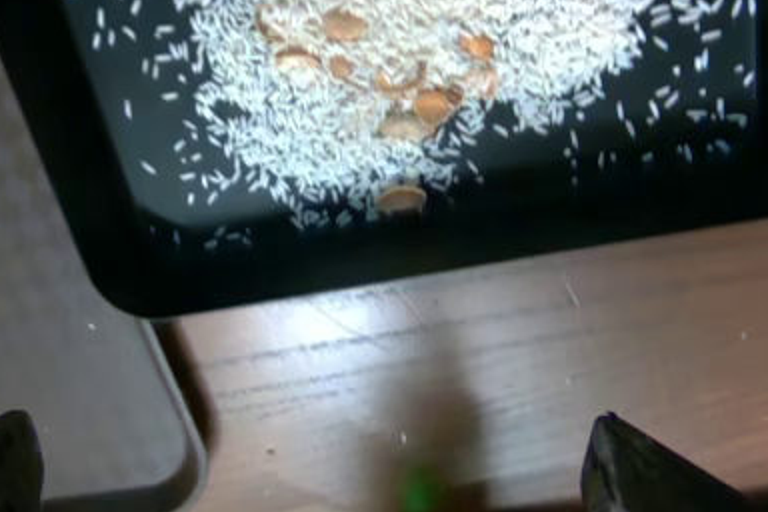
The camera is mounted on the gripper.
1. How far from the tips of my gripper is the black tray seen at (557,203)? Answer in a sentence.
The Euclidean distance from the gripper fingertips to the black tray seen at (557,203) is 0.196 m.
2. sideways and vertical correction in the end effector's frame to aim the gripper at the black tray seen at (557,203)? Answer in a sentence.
In the gripper frame, pointing the fingers straight at the black tray seen at (557,203) calls for a shift of 0.099 m right and 0.025 m down.
